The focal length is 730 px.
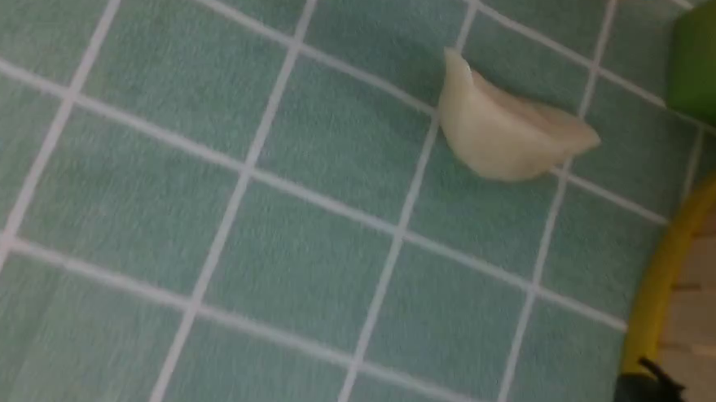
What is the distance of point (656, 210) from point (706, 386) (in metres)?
0.073

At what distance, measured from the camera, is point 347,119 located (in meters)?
0.225

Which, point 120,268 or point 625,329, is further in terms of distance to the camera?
point 625,329

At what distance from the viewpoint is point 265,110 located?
21.9 centimetres

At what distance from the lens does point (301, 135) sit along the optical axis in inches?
8.67

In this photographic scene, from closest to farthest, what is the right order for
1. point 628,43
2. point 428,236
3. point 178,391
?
point 178,391 < point 428,236 < point 628,43

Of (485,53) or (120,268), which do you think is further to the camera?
(485,53)

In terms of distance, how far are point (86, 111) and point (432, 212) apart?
0.331 ft

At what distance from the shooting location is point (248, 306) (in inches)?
8.14

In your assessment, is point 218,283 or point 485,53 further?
point 485,53

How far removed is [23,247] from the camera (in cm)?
19.5

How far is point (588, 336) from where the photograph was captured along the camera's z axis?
9.22 inches

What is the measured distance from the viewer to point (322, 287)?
0.213 meters

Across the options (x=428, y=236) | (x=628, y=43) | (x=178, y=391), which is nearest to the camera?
(x=178, y=391)

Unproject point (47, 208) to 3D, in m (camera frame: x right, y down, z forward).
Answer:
(-0.079, 0.002, 0.198)

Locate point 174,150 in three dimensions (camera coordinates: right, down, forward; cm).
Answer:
(-5.0, -1.4, 21.0)

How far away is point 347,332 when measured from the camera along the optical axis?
0.698ft

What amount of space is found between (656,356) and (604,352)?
18mm

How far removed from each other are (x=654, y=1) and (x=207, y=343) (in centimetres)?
19.6

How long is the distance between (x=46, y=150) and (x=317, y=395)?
0.097 metres

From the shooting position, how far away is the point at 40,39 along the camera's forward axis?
0.206m

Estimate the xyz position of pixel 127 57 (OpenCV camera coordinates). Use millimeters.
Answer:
(-62, -39, 211)

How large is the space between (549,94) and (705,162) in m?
0.066
